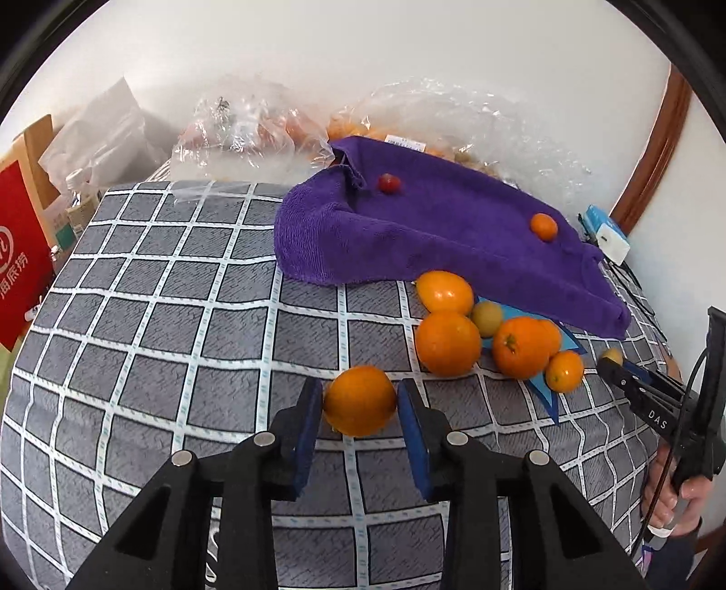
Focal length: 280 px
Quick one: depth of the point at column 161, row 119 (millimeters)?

331 mm.

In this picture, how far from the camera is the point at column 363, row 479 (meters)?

0.111 m.

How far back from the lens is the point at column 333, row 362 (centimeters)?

14.8 cm.

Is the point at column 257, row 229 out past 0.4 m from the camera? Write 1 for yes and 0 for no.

0

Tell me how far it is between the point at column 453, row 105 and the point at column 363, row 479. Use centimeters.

48.4 cm.

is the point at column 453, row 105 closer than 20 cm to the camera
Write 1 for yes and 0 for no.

0

